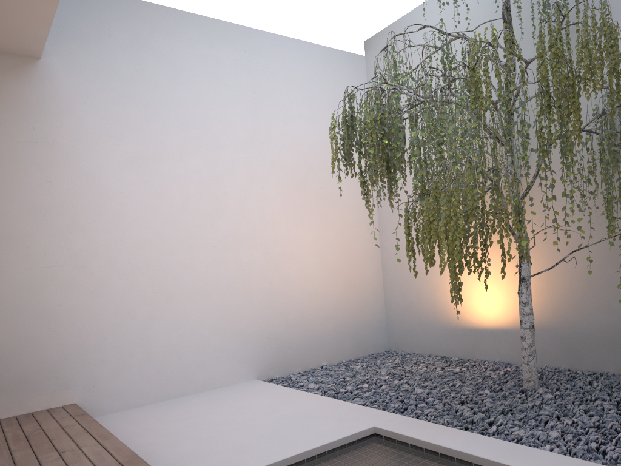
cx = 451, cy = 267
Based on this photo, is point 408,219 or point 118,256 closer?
point 408,219

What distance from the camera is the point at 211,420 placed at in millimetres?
3369

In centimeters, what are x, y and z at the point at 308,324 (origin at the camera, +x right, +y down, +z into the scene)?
(-140, 55, 496)

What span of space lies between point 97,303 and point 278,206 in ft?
5.37

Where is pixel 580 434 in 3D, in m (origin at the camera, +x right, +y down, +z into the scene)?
(0.66, 0.84, 2.58)

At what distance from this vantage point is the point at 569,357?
12.9 feet

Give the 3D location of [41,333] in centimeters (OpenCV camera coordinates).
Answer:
(-286, 46, 355)

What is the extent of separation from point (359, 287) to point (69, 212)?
2.54 meters

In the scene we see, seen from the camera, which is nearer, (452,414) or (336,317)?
(452,414)

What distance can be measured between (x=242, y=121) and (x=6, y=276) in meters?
2.10

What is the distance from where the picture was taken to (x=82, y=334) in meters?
3.71

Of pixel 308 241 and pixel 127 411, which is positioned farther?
pixel 308 241

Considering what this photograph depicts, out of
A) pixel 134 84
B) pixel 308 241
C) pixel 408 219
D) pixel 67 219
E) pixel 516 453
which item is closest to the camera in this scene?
pixel 516 453

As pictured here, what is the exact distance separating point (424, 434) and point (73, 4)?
4040 mm

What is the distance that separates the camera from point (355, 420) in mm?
3064

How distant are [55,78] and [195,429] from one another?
2735 mm

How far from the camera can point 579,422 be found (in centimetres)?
271

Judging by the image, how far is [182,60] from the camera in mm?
4260

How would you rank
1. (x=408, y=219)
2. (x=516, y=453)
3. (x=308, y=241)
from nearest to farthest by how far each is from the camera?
(x=516, y=453)
(x=408, y=219)
(x=308, y=241)

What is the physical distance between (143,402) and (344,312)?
74.7 inches

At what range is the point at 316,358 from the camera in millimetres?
4995

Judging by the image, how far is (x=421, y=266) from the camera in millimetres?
5118

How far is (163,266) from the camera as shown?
410 centimetres
